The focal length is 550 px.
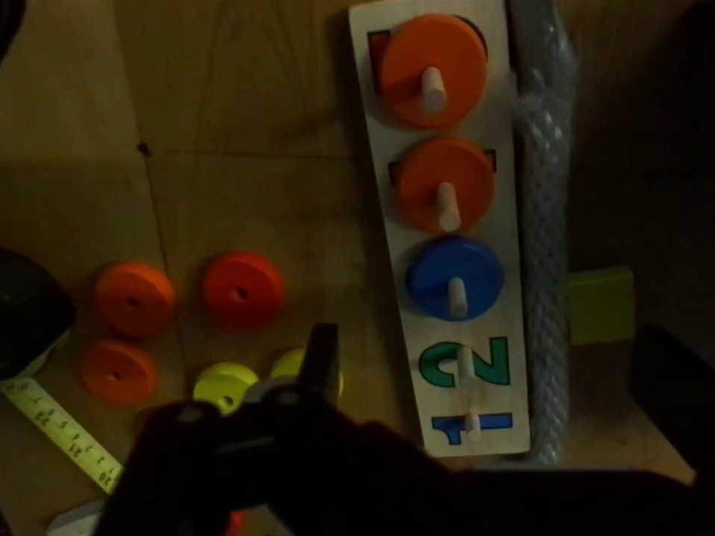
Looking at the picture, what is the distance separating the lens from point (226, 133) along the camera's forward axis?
22.7 centimetres

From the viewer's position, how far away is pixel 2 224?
260 millimetres

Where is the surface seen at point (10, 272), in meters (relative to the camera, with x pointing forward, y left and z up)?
(0.246, 0.151, -0.002)

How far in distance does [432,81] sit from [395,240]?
0.072m

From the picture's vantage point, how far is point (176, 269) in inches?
10.25

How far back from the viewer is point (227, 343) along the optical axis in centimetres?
27.8

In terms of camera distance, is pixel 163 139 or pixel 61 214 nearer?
pixel 163 139

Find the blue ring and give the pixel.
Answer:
(453, 260)

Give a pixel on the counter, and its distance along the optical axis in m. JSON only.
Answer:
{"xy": [270, 208], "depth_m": 0.240}

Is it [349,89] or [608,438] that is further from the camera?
[608,438]

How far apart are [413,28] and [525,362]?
6.03 inches

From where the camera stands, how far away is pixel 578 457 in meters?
0.291

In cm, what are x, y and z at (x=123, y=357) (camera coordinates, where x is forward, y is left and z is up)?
(27.8, 11.6, -4.5)

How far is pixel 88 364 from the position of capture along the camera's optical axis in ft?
0.930

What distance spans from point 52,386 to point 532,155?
0.273 metres

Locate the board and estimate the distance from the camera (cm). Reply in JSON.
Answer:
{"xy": [442, 400], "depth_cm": 26.3}

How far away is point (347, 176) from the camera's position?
0.228m

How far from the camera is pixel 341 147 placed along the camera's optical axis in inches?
8.78

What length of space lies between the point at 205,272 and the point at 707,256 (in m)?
0.223

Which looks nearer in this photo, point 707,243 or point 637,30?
point 637,30
